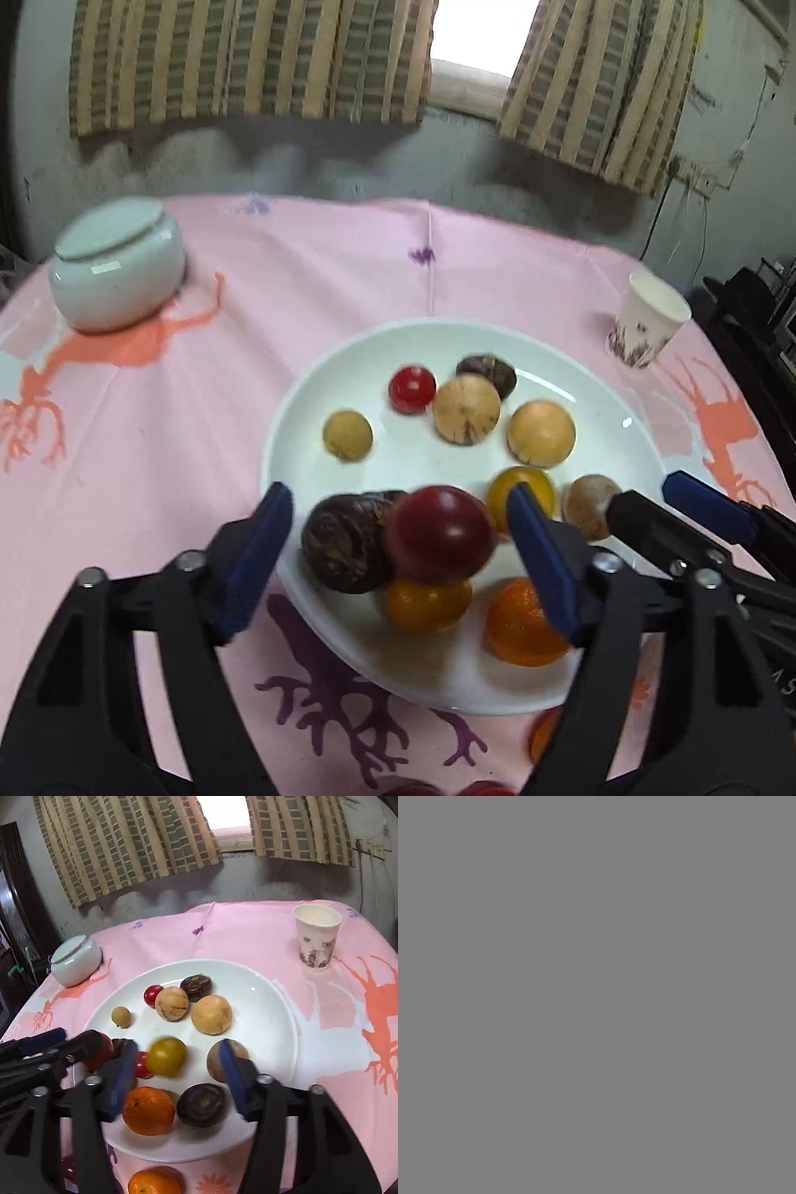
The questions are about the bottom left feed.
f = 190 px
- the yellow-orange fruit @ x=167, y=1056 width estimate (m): 0.037
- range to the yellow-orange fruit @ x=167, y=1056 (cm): 16.2
